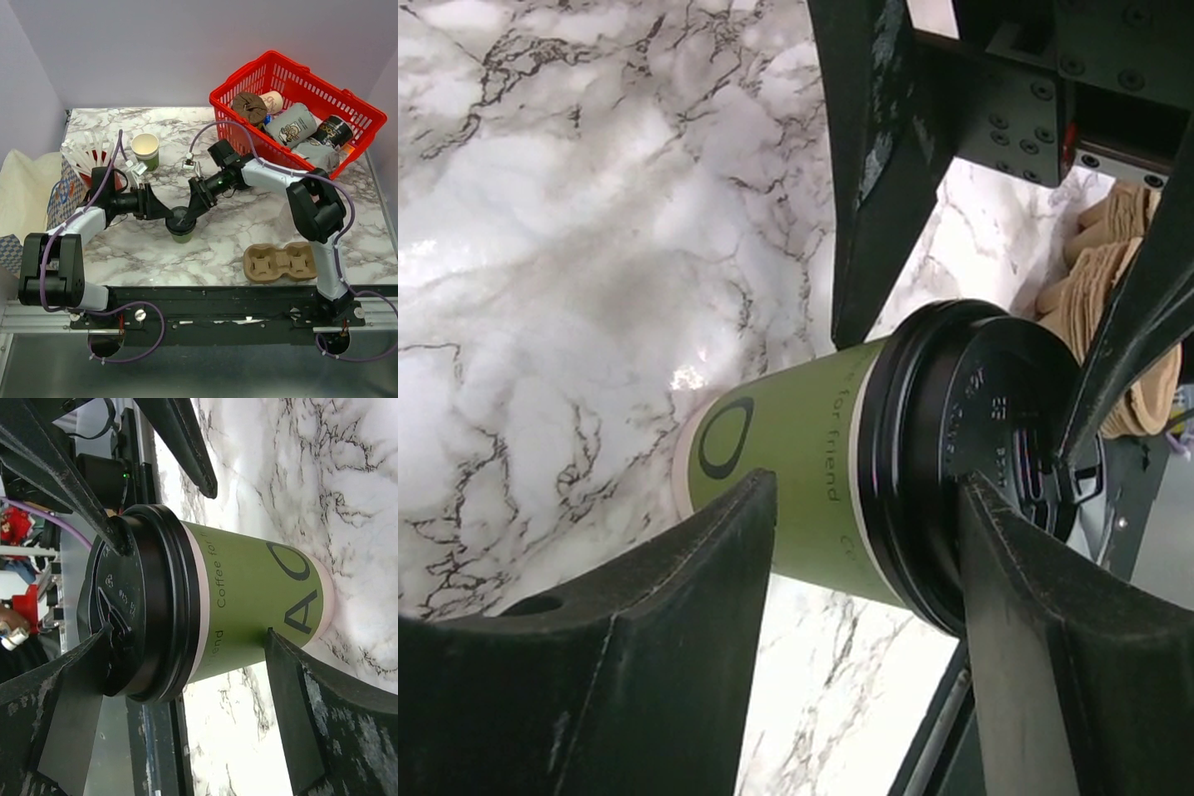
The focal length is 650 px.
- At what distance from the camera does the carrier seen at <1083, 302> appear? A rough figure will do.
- around 360 mm
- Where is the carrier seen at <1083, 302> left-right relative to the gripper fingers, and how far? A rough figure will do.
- 114 mm to the right
